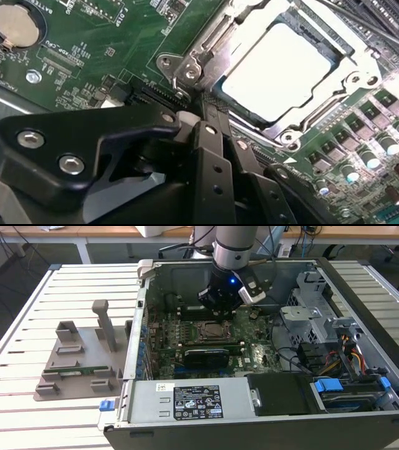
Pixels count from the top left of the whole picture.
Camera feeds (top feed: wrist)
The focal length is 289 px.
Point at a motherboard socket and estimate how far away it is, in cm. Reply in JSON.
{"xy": [202, 51], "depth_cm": 13.9}
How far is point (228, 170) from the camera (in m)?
0.10
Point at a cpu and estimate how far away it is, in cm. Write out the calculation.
Position in the image: (282, 69)
Edge pixels: (248, 109), (308, 41)
Size in pixels = sqrt((308 - 248)^2 + (109 - 41)^2) = 91 px
True size ≈ 4.4 cm
Depth = focal length * true size / size in pixels = 289 * 4.4 / 91 = 14.0 cm
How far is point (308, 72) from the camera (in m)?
0.14
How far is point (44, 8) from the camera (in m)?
0.13
